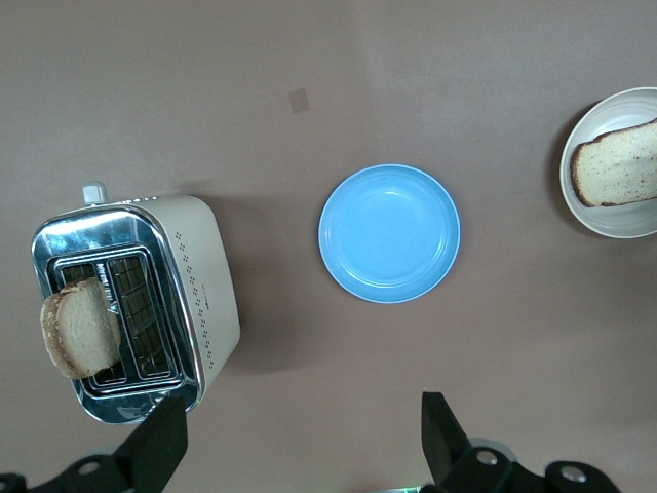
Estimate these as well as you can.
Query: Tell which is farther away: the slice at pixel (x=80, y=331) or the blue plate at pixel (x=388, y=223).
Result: The blue plate is more distant.
